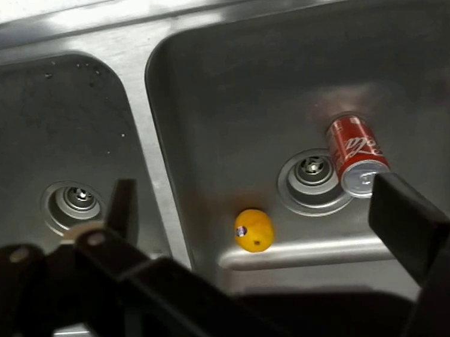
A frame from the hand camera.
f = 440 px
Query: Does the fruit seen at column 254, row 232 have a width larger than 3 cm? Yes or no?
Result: Yes
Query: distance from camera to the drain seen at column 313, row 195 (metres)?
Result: 0.665 m from the camera.
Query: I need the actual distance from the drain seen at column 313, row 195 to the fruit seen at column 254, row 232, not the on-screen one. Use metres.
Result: Just about 0.120 m.
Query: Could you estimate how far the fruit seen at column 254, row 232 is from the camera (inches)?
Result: 24.2 in or so.
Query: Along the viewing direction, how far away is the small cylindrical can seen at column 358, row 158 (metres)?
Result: 0.493 m, roughly.
